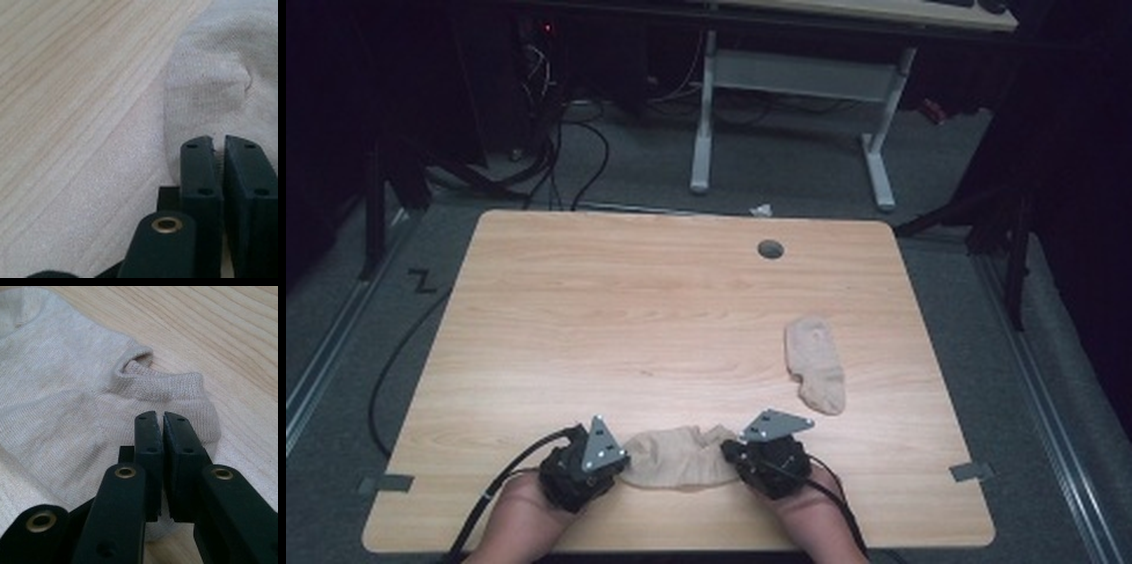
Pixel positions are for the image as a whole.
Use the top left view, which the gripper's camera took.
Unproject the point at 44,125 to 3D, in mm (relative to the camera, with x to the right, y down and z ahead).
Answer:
(-33, -5, 135)

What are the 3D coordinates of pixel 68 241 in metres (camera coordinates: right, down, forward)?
(-0.022, 0.032, 0.116)

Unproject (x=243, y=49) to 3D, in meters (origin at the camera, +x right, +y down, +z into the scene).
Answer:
(0.032, -0.027, 0.109)

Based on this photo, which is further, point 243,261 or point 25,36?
point 25,36

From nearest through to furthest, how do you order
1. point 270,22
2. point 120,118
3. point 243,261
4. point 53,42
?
point 243,261 → point 270,22 → point 120,118 → point 53,42

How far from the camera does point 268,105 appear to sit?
0.101m

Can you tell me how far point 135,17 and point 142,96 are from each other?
36 millimetres

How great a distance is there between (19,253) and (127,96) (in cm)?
6.3

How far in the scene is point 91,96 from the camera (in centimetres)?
13.6

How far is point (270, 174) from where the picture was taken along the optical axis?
0.257 ft

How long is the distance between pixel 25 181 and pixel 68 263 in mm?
32

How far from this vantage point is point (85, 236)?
11.6 centimetres

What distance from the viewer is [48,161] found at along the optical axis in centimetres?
12.9

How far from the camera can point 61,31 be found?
15.2 cm

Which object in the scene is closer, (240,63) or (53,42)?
(240,63)

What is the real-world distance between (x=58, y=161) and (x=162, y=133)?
0.038 m

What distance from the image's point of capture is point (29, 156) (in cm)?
13.2

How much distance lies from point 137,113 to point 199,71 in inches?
1.19

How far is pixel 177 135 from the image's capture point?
4.14 inches

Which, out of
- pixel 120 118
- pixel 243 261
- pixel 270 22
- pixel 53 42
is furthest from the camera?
pixel 53 42

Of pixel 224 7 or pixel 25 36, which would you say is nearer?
pixel 224 7

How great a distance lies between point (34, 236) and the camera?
12.0 cm
